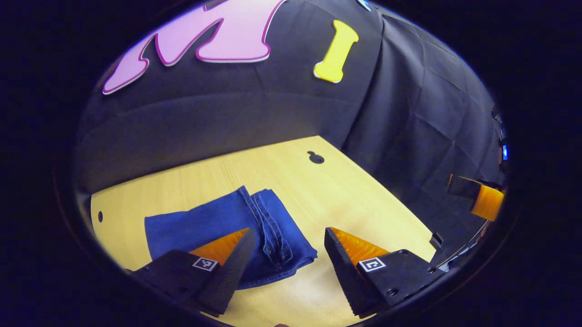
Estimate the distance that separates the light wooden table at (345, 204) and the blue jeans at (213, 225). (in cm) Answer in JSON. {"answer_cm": 32}
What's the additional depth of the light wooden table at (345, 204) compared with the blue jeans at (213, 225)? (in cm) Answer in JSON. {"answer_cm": 10}
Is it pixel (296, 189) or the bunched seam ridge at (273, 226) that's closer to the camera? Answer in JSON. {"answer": "bunched seam ridge at (273, 226)"}
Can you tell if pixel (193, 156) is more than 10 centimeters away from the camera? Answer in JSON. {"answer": true}
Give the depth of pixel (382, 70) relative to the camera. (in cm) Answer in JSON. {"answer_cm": 40}
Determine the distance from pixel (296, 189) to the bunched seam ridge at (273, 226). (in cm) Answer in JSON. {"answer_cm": 13}
